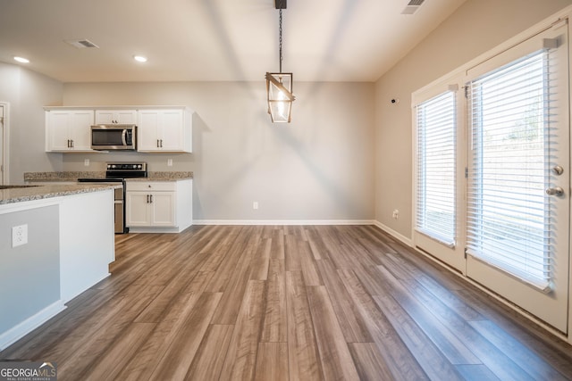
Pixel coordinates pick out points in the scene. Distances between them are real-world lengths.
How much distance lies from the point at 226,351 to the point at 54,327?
3.84ft

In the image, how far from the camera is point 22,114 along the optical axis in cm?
389

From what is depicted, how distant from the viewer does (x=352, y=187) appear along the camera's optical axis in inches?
179

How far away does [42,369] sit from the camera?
1188 millimetres

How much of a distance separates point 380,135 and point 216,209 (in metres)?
3.34

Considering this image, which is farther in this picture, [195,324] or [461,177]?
[461,177]

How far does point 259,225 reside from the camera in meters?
4.52

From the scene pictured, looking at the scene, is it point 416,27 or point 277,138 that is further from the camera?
point 277,138

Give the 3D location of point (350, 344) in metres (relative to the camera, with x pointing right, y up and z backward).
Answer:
(0.37, -0.89, -1.36)

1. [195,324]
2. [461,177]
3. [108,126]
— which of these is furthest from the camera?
[108,126]

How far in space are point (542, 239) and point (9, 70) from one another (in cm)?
685

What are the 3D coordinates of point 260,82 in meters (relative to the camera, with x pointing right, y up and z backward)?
(-0.48, 2.03, -4.44)

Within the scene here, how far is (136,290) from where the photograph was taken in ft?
6.59

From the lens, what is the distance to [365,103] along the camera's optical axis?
4.52 metres

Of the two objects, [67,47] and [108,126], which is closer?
[67,47]

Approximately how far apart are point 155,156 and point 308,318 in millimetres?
4162

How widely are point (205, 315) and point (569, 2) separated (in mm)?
3073

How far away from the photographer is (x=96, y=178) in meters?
4.14

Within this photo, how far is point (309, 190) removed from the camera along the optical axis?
4.56m

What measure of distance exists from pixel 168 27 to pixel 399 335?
149 inches

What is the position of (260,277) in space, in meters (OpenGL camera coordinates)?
(-0.24, -0.83, -2.27)

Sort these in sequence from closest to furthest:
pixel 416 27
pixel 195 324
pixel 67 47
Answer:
pixel 195 324
pixel 416 27
pixel 67 47

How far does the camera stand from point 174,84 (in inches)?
177
